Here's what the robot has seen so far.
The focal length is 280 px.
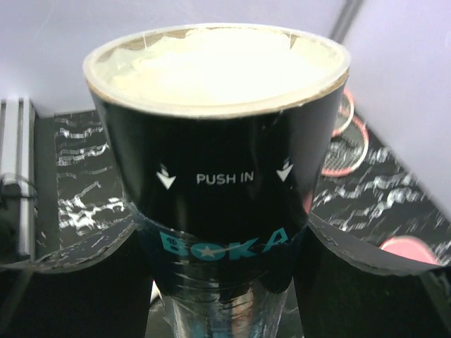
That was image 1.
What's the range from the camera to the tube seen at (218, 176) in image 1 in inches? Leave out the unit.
2.3
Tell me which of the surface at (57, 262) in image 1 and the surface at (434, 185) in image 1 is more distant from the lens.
surface at (434, 185) in image 1
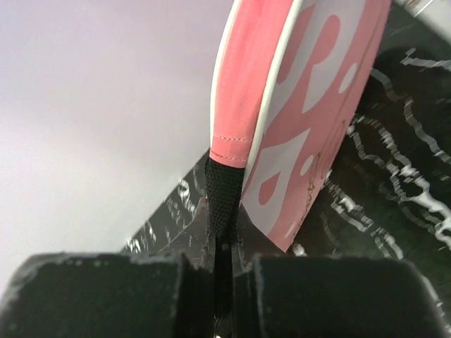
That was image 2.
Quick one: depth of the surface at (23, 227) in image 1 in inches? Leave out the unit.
16.0
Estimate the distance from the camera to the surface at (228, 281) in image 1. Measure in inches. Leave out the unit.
3.3
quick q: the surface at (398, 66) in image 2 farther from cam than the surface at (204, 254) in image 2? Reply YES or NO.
YES
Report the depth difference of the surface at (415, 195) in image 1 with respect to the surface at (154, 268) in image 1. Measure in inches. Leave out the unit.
19.0
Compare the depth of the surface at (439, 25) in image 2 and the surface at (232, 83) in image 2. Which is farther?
surface at (439, 25) in image 2
